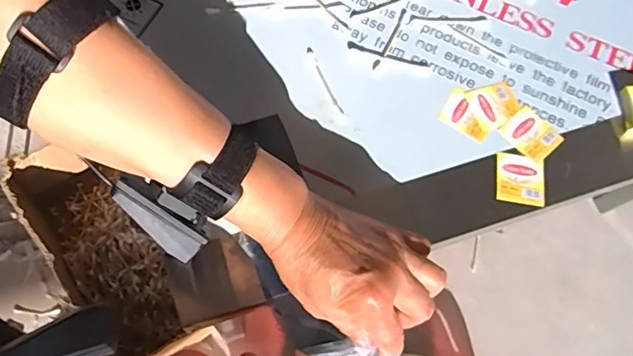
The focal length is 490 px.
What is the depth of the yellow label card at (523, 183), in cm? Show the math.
Edges: (519, 154), (519, 204)
True span ≈ 4.1 cm
Span in the image = 204 − 154 = 50 px
Depth = focal length × true span ÷ span in the image = 490 × 4.1 ÷ 50 = 40.2 cm
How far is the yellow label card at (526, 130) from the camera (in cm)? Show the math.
Edges: (512, 116), (551, 152)
True span ≈ 4.6 cm
Span in the image = √((551 − 512)² + (152 − 116)²) = 53 px
Depth = focal length × true span ÷ span in the image = 490 × 4.6 ÷ 53 = 42.5 cm
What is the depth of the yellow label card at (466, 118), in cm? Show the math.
Edges: (444, 104), (490, 131)
True span ≈ 4.6 cm
Span in the image = √((490 − 444)² + (131 − 104)²) = 53 px
Depth = focal length × true span ÷ span in the image = 490 × 4.6 ÷ 53 = 42.5 cm
